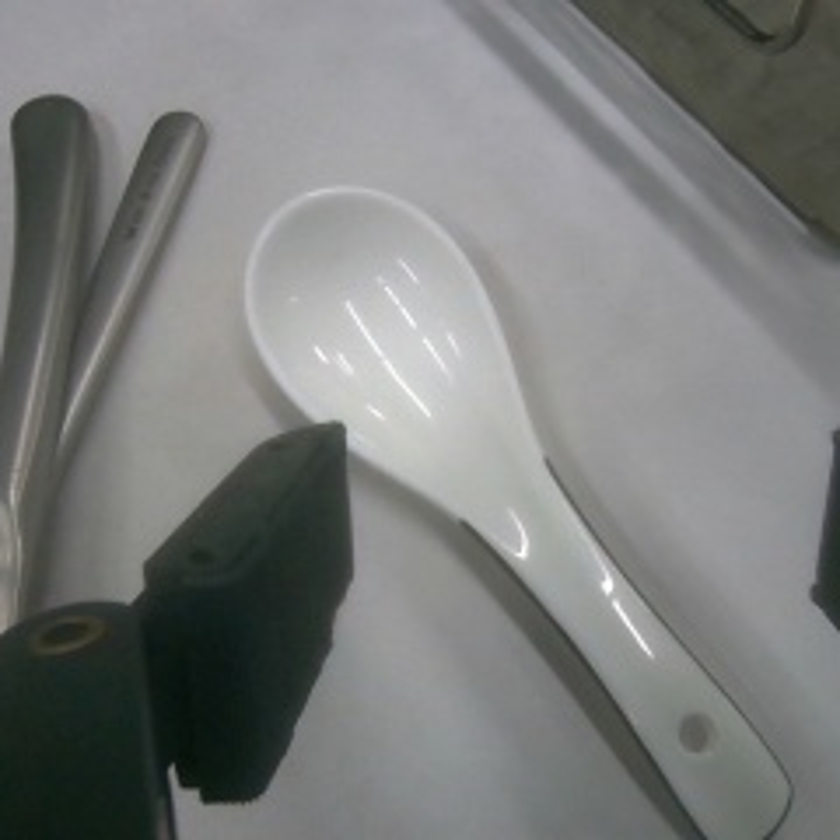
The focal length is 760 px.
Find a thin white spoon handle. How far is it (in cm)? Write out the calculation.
Location: (694, 733)
Endpoints: (607, 684), (674, 634)
Size in the image = √((674 − 607)² + (684 − 634)²) = 84 px
Actual size ≈ 1.4 cm
Distance = focal length × actual size ÷ size in the image = 760 × 1.4 ÷ 84 = 12.7 cm
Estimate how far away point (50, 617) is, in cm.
6.6
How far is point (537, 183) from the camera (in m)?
0.172
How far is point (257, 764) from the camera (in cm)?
7.1
